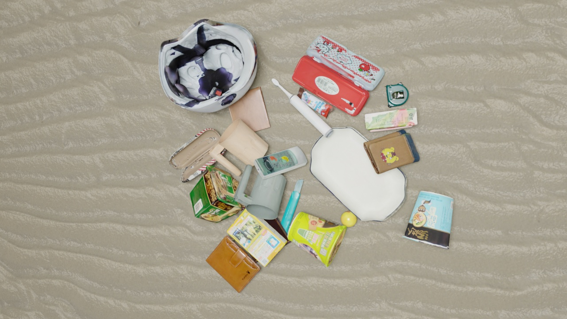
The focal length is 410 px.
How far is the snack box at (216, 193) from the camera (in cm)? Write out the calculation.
Edge pixels: (215, 166), (215, 222)
Physical span: about 14.6 cm
Apparent span = 222 - 166 = 56 px
Depth = focal length * physical span / apparent span = 410 * 14.6 / 56 = 106.9 cm
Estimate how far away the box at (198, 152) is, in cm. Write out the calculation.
Edge pixels: (174, 167), (218, 132)
Physical span: about 15.5 cm
Apparent span = sqrt((218 - 174)^2 + (167 - 132)^2) = 56 px
Depth = focal length * physical span / apparent span = 410 * 15.5 / 56 = 113.5 cm
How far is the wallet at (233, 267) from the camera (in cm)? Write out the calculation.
Edge pixels: (215, 247), (251, 280)
Physical span: about 13.1 cm
Apparent span = sqrt((251 - 215)^2 + (280 - 247)^2) = 49 px
Depth = focal length * physical span / apparent span = 410 * 13.1 / 49 = 109.6 cm
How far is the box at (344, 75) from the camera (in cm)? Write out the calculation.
Edge pixels: (301, 57), (368, 96)
Physical span: about 19.7 cm
Apparent span = sqrt((368 - 301)^2 + (96 - 57)^2) = 78 px
Depth = focal length * physical span / apparent span = 410 * 19.7 / 78 = 103.6 cm
